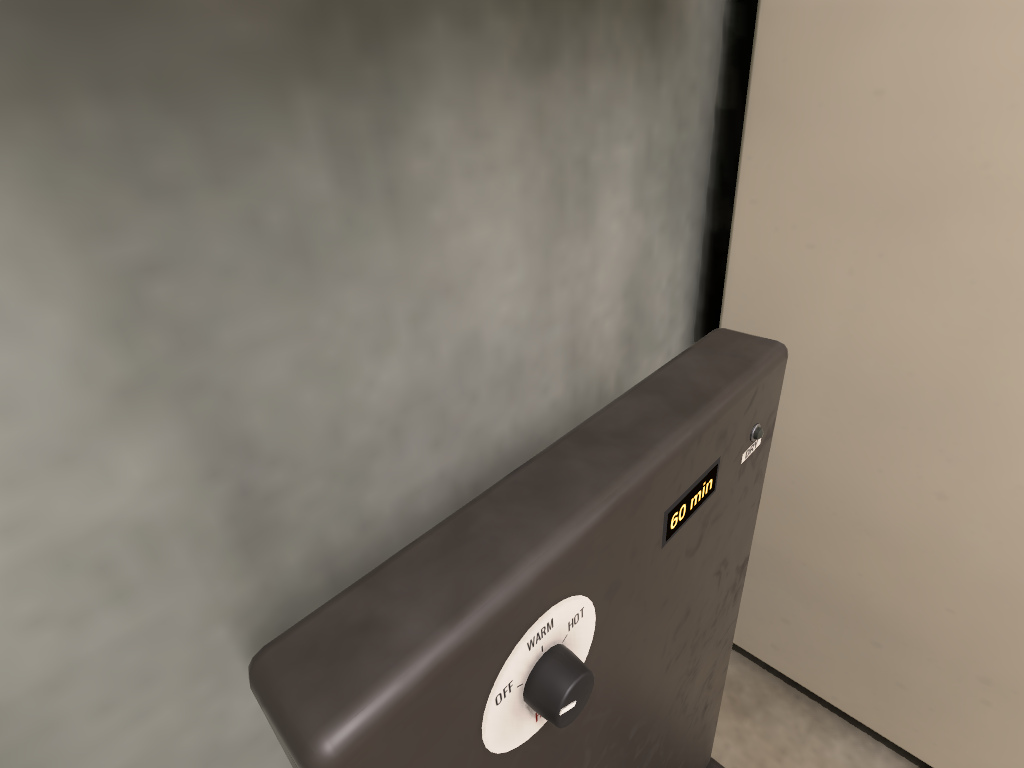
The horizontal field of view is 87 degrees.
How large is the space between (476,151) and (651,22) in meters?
0.253

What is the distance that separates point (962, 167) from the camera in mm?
489

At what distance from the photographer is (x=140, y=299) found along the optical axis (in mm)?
293

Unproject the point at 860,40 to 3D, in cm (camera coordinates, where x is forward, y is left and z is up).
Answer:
(50.4, -32.4, 31.9)

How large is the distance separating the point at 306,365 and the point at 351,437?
0.072m

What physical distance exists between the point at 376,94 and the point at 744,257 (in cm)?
48.6

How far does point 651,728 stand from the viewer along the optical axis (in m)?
0.496

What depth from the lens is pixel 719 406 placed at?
1.252ft

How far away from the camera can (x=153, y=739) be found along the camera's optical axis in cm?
37.6

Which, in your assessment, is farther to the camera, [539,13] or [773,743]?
[773,743]

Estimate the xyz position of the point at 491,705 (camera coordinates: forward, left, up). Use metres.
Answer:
(0.270, 0.010, -0.160)

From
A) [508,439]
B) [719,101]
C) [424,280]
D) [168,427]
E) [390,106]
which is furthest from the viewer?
[719,101]

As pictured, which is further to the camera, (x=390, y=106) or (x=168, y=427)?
(x=390, y=106)

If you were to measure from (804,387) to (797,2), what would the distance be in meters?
0.412

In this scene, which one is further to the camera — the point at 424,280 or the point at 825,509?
the point at 825,509

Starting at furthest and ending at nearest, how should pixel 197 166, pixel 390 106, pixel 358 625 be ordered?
pixel 390 106, pixel 197 166, pixel 358 625

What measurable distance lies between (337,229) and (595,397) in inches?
15.14

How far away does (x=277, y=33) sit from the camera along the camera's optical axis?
30.1 centimetres

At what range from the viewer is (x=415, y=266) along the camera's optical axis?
41.3 cm

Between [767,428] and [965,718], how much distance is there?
58.2 centimetres

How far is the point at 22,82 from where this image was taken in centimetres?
23.7

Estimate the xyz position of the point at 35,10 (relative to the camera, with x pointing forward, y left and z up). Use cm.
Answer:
(23.4, 20.5, 16.1)

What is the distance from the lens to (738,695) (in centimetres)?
90.9
